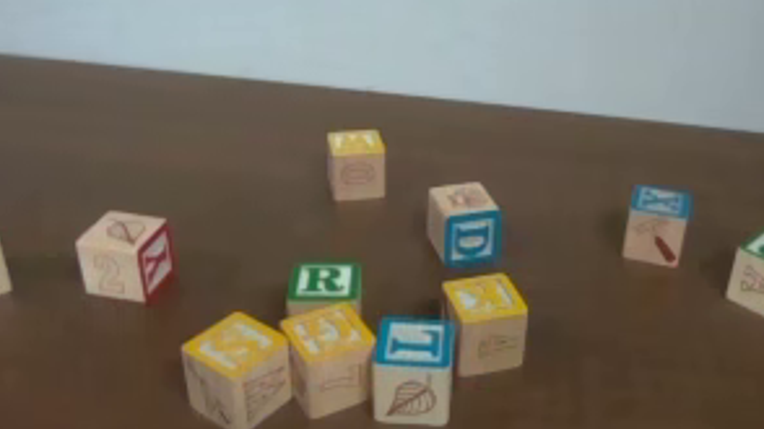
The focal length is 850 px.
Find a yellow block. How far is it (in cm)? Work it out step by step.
Position in the image: (482, 297)
Opposite edges: (450, 303), (519, 292)
Size in the image = √((519 - 450)² + (303 - 292)²) = 70 px
Physical size ≈ 3.1 cm
Distance from the camera = focal length · physical size / size in the image = 850 · 3.1 / 70 = 37.6 cm
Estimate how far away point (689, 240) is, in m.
0.481
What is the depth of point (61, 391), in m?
0.347
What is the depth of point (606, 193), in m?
0.523
